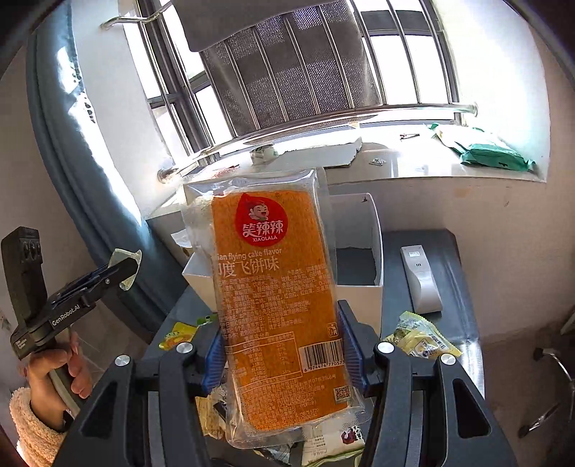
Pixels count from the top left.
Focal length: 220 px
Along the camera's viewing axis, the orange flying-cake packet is 98 mm out.
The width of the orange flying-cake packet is 53 mm.
